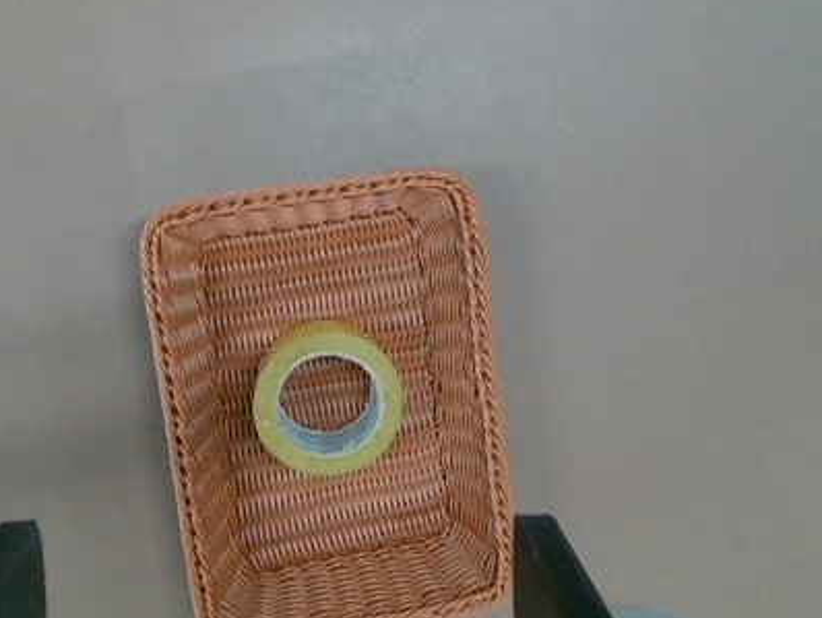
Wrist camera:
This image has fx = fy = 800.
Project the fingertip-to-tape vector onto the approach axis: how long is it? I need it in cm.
42.3cm forward.

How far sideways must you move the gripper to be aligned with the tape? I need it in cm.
It's 0.6cm to the right.

